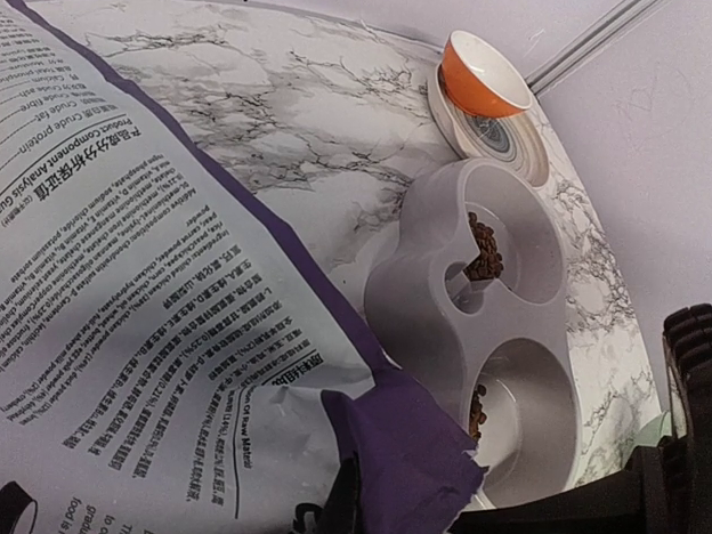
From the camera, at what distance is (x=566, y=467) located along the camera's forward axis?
229 millimetres

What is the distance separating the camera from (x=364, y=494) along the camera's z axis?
0.244ft

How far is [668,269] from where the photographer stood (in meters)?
0.47

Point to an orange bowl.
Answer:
(479, 72)

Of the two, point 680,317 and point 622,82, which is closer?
point 680,317

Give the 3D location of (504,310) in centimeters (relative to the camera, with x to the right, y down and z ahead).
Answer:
(9.9, 2.9, 24.3)

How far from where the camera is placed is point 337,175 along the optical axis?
0.28 m

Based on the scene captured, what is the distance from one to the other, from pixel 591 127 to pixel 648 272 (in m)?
0.27

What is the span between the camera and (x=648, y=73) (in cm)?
45.6

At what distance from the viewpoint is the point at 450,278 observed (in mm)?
249

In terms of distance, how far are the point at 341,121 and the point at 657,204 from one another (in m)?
0.52

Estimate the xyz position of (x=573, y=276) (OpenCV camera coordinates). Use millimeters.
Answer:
(259, 11, 410)

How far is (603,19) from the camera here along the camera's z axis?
18.60 inches

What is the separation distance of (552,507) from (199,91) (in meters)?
0.32

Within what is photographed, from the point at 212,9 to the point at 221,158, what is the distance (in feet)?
0.59

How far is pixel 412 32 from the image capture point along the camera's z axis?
0.46m

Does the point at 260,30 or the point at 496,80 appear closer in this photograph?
the point at 260,30

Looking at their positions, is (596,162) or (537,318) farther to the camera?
(596,162)
